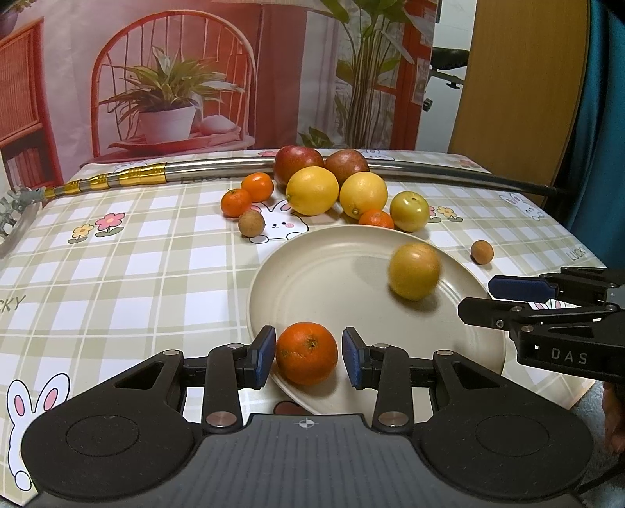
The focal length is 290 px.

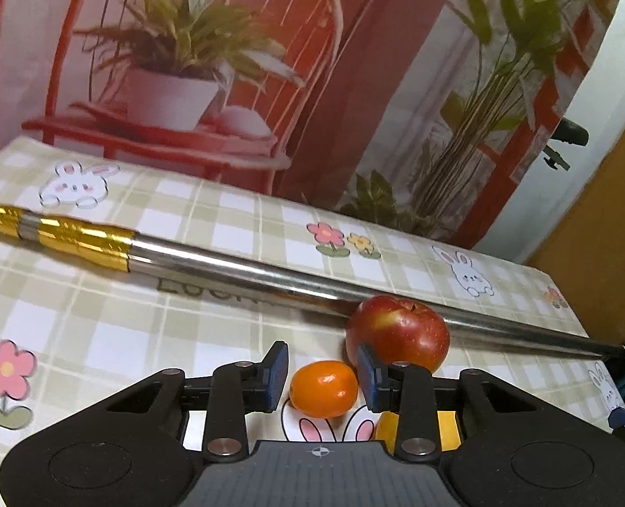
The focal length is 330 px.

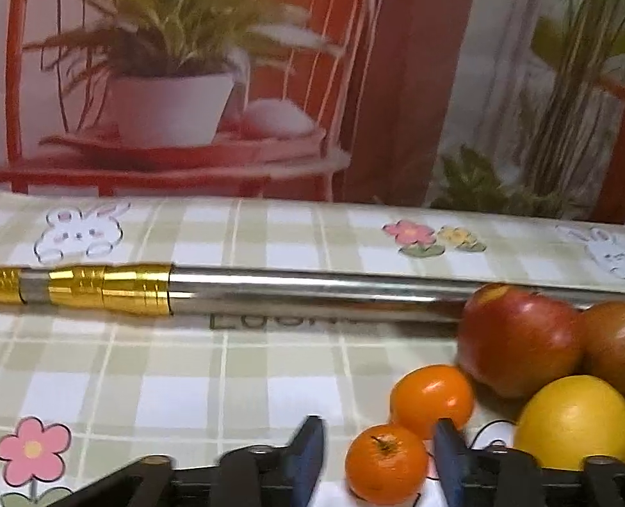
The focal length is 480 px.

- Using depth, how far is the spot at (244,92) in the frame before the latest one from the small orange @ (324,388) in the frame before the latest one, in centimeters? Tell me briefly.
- roughly 41.9 cm
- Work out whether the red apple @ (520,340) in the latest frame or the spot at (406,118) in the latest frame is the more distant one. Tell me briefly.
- The spot at (406,118) in the latest frame lies farther out.
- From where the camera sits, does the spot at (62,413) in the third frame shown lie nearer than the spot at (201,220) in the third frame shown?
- yep
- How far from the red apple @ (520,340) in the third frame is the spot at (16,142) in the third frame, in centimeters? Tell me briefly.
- Best guess: 56.6 cm.
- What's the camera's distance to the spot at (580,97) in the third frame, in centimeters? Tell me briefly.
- 56.2 cm, roughly.
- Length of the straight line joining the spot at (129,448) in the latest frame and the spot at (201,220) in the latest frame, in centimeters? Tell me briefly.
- Roughly 20.4 cm in a straight line.
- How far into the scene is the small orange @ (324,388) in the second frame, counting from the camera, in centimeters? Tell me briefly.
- Close to 16.9 cm.
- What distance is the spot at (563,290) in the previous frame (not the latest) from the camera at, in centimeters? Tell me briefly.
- Roughly 53.7 cm.
